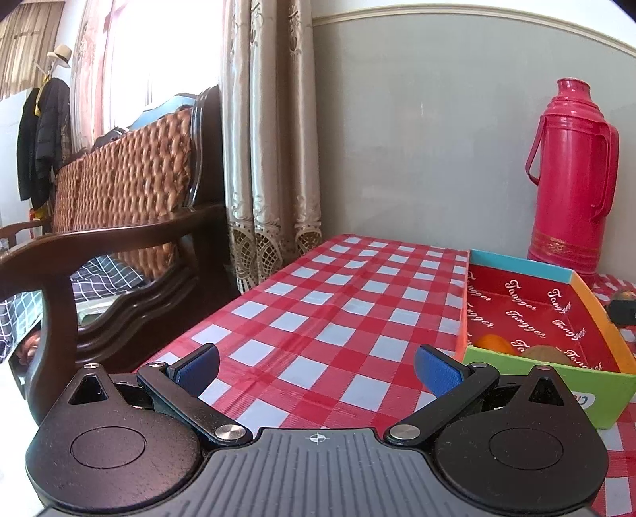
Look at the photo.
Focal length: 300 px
- What distance is the brown fruit near (x=547, y=354) from the camera at?
a. 0.038 m b. 0.082 m c. 0.178 m d. 0.385 m
- c
- the camera and the dark wooden bench near (x=119, y=239) more than 0.2 m apart?
a. Yes b. No
- a
- Quick one: the red-and-white checked cloth near (x=318, y=302) or pixel (x=257, y=233), which is farther out from the camera?
a. pixel (x=257, y=233) b. the red-and-white checked cloth near (x=318, y=302)
- a
- How much more distant than pixel (x=358, y=123) is pixel (x=118, y=268)?
a. 0.159 m b. 0.253 m
- a
- i need the depth for pixel (x=286, y=376)
a. 0.127 m b. 0.448 m c. 0.239 m
- c
- What's the camera depth reading for pixel (x=108, y=400)?
a. 0.062 m b. 0.116 m
- a
- Can you tell how far pixel (x=448, y=232) is from the camera?
a. 0.585 m b. 1.144 m c. 4.381 m d. 2.239 m
- a
